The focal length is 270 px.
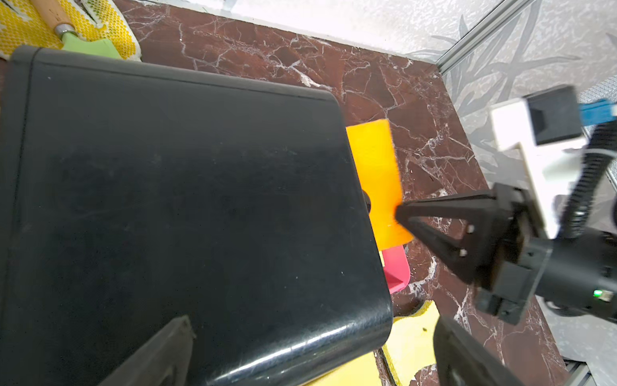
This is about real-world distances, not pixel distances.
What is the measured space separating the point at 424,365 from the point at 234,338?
341mm

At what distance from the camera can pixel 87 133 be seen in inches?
5.00

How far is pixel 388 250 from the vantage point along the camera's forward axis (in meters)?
0.367

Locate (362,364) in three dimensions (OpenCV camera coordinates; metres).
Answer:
(0.066, 0.192, 0.331)

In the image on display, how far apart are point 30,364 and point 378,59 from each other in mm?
649

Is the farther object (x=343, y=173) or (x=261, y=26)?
(x=261, y=26)

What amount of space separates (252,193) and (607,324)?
0.777 meters

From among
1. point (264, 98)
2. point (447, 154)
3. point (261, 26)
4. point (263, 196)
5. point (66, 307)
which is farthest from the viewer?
point (447, 154)

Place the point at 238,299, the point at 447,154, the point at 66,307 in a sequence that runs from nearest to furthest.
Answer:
the point at 66,307 → the point at 238,299 → the point at 447,154

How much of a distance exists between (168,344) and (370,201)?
0.646ft

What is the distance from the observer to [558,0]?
540mm

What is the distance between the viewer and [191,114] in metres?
0.154

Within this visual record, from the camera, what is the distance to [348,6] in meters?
0.516

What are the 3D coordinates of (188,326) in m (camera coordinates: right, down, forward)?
(-0.042, 0.044, 0.097)

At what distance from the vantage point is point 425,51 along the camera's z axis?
70.3 centimetres

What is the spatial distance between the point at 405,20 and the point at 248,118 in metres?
0.589

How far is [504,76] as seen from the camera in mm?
643

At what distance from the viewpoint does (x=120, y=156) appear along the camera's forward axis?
0.428 feet

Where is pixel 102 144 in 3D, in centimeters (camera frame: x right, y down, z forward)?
(-9.9, -2.2, 12.8)

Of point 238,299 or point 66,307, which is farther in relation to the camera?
point 238,299

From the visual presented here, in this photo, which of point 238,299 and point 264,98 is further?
point 264,98

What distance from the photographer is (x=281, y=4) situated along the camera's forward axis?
47.6 cm

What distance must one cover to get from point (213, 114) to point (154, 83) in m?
0.034
